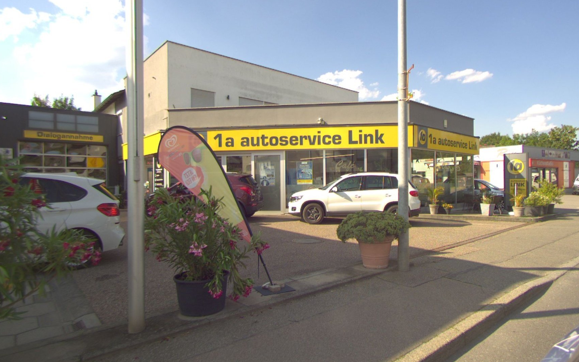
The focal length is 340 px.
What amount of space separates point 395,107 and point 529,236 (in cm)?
616

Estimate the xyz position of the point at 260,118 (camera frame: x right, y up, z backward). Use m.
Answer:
(-1.14, 2.38, -13.24)

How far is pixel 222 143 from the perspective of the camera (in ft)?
43.4

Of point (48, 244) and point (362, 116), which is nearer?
point (48, 244)

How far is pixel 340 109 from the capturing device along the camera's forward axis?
505 inches

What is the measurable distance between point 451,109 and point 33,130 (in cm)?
2055

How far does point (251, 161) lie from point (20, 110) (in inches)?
515

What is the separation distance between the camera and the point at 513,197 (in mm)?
12418

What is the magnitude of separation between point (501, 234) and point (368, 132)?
18.1 feet

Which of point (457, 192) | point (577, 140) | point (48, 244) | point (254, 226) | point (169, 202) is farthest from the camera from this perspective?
point (577, 140)

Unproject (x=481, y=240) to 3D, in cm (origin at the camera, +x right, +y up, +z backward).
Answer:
(458, -137, -793)

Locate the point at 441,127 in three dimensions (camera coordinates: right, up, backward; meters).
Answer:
(6.23, 2.10, -13.63)

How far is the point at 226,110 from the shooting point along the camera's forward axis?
13440 mm

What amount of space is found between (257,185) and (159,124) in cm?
600

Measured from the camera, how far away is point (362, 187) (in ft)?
34.5

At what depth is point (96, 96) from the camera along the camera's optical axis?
27.0 metres

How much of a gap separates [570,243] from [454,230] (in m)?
2.63

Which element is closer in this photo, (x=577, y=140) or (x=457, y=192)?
(x=457, y=192)

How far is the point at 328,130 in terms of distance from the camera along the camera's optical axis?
41.6 ft

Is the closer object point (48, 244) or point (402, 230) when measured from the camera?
point (48, 244)

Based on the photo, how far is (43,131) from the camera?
1784 cm

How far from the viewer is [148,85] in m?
2.91

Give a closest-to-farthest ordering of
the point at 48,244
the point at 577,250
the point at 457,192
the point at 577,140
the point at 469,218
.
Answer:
1. the point at 48,244
2. the point at 577,250
3. the point at 469,218
4. the point at 457,192
5. the point at 577,140
